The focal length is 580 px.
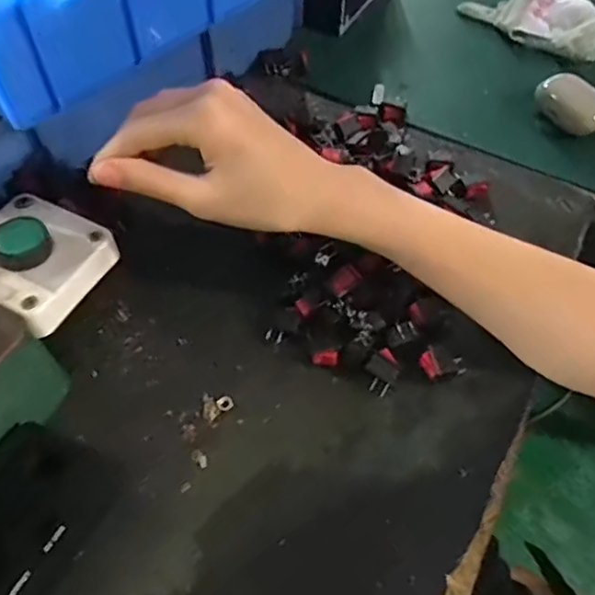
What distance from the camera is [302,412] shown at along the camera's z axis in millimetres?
334

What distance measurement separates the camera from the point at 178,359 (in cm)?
35.5

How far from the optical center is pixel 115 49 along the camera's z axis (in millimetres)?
322

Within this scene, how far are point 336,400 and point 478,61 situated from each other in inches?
13.30

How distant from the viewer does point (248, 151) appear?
28.5 centimetres

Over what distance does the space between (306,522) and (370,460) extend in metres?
0.047

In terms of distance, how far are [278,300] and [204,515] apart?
5.07 inches

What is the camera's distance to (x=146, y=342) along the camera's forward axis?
14.23 inches

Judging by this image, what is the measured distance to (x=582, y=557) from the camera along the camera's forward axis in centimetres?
91.7

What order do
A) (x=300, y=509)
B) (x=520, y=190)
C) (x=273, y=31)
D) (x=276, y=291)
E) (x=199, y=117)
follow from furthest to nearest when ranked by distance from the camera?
(x=273, y=31)
(x=520, y=190)
(x=276, y=291)
(x=300, y=509)
(x=199, y=117)

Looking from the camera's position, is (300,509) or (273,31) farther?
(273,31)

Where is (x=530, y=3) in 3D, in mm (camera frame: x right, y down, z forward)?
(208, -264, 501)

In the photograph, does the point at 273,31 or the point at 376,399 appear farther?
the point at 273,31

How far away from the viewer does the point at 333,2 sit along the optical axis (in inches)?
19.05

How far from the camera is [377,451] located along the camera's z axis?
12.79 inches

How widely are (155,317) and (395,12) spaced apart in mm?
370

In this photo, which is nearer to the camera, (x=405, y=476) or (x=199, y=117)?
(x=199, y=117)

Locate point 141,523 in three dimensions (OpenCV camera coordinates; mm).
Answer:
(-79, 114, 304)

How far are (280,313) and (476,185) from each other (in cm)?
17.1

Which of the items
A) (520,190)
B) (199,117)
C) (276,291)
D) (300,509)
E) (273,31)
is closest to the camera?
(199,117)

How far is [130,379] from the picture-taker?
348 mm

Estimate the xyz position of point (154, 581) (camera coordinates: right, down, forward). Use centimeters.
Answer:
(-6.9, 13.7, 29.1)

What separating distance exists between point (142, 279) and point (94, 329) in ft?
0.142
